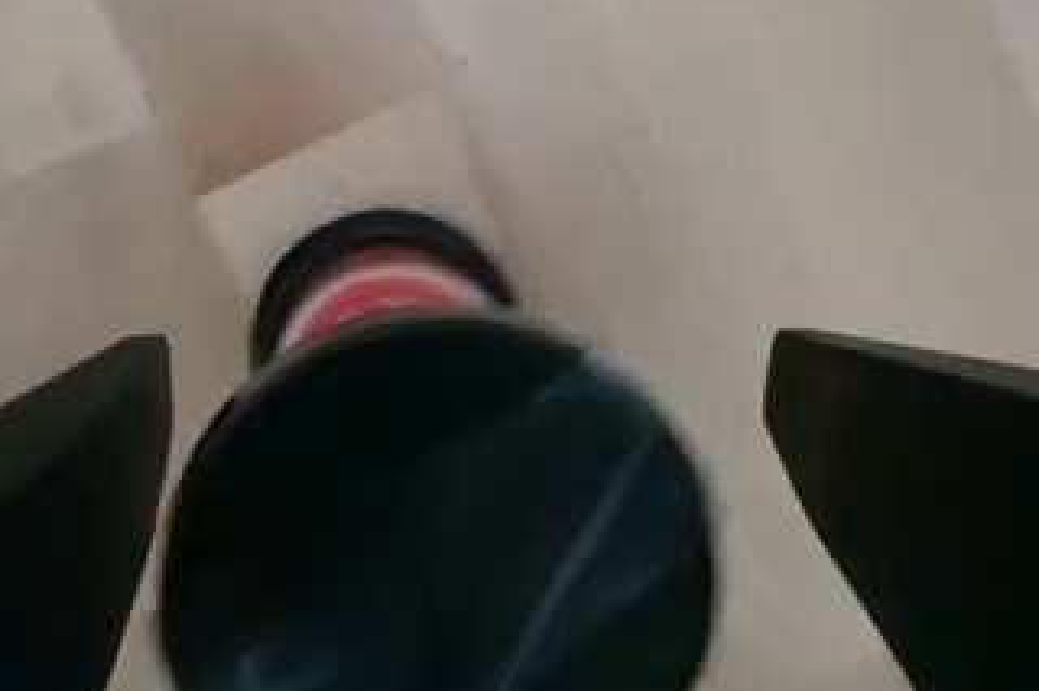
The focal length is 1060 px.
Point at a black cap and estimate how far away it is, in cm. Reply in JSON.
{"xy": [439, 549], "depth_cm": 8.1}
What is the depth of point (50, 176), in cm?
18.1
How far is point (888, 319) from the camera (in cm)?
18.8
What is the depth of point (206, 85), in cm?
18.1
